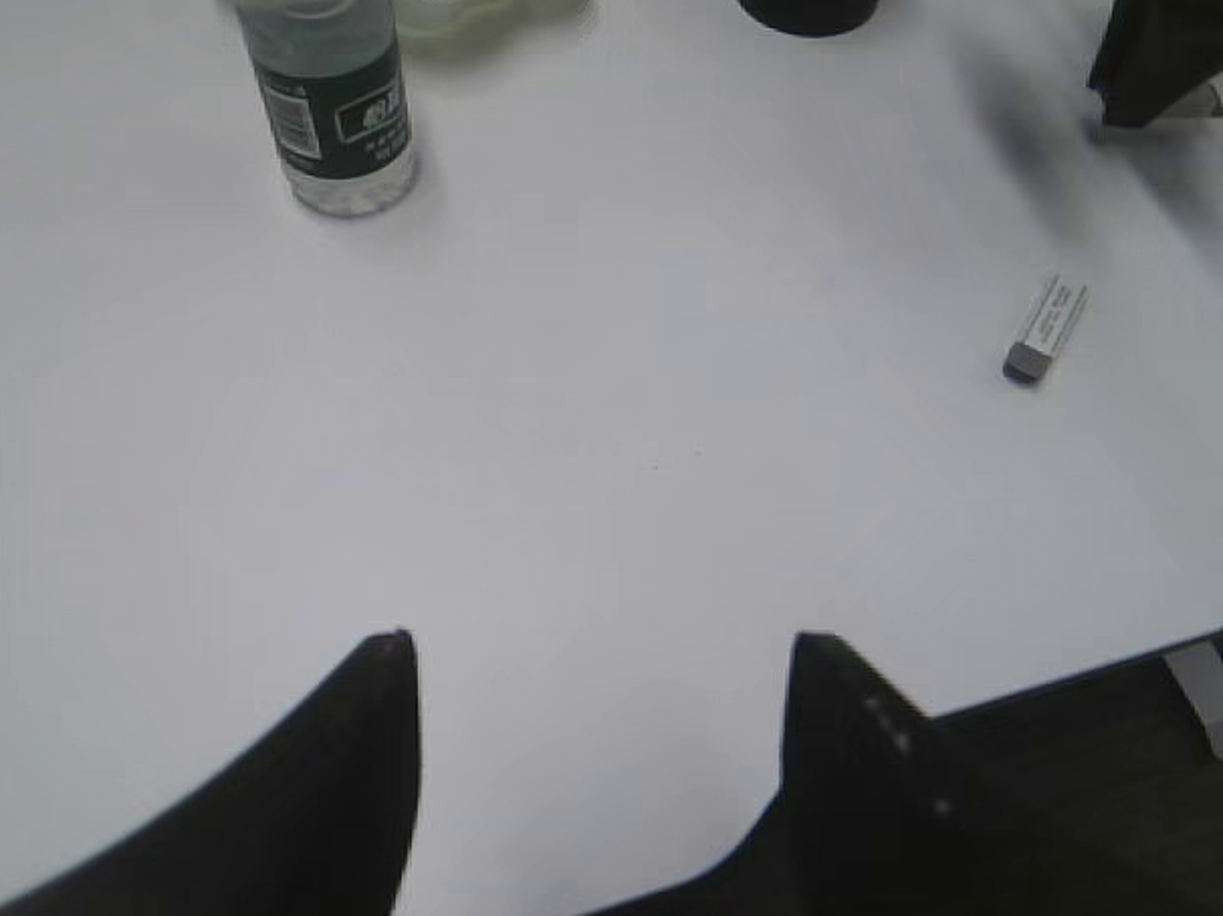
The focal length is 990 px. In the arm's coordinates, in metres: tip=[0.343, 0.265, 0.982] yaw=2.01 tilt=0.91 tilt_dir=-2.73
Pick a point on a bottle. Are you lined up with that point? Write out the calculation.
Bottle: pixel (323, 45)
Spot straight below the gripper: (562, 907)
Error right in the image ~ -0.093 m
Error up in the image ~ 0.277 m
Image right, in the arm's axes = (cos(yaw), sin(yaw)) = (cos(2.01), sin(2.01)) = (-0.425, 0.905)
Image up, in the arm's axes = (-sin(yaw), cos(yaw)) = (-0.905, -0.425)
Move = error right * image right + error up * image up = -0.093 * (-0.425, 0.905) + 0.277 * (-0.905, -0.425) = (-0.211, -0.202) m
New position = tip + move = (0.343, 0.265) + (-0.211, -0.202) = (0.132, 0.063) m
Distance to move = sqrt((-0.211)**2 + (-0.202)**2) = 0.292 m
Lined up (within 0.02 m)? 0.292 >= 0.02, so no
